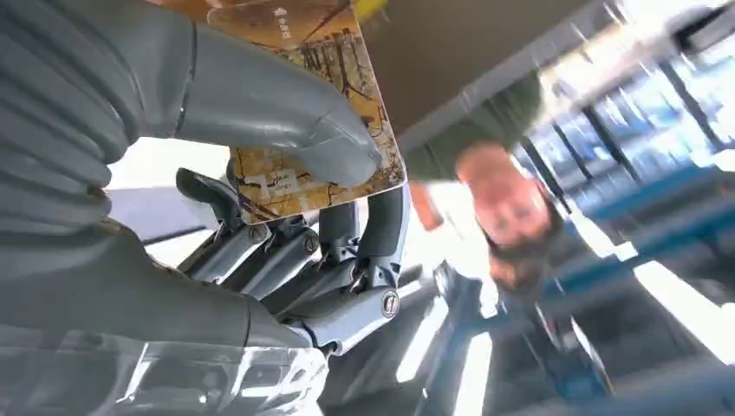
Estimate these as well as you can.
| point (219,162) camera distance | 80 cm |
